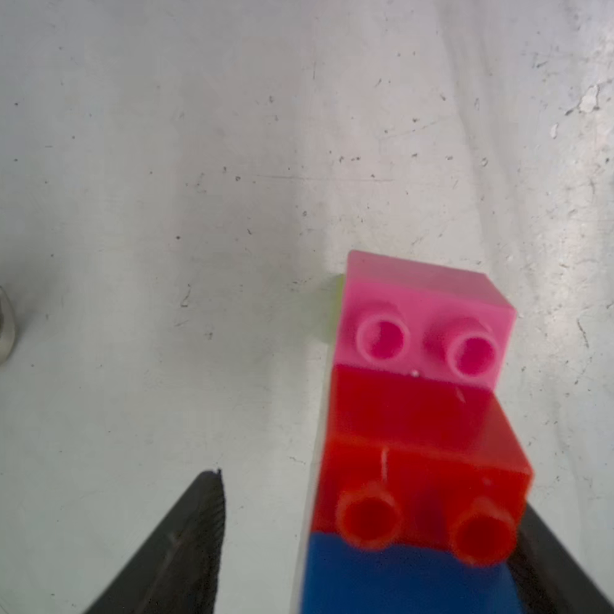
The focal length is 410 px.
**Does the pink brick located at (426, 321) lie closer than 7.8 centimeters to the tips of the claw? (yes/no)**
Yes

